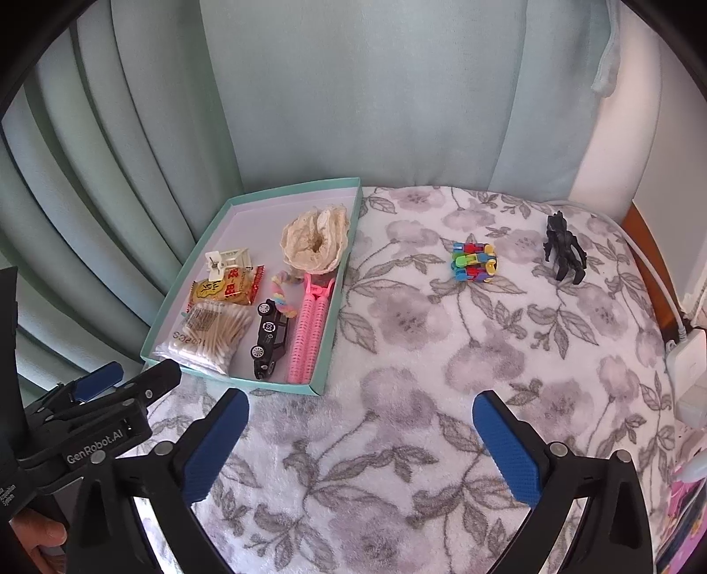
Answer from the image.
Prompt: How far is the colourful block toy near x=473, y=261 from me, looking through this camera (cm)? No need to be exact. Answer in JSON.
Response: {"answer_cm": 23}

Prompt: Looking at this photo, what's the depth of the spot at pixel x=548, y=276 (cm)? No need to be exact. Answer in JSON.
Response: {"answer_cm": 24}

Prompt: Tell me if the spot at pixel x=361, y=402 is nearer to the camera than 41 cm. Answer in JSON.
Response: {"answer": true}

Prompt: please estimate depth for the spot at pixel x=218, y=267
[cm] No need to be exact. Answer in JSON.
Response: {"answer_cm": 28}

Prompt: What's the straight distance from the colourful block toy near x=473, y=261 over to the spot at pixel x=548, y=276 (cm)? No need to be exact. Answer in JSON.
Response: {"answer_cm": 10}

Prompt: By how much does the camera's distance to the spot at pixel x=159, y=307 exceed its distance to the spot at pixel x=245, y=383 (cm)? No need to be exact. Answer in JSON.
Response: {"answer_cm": 9}

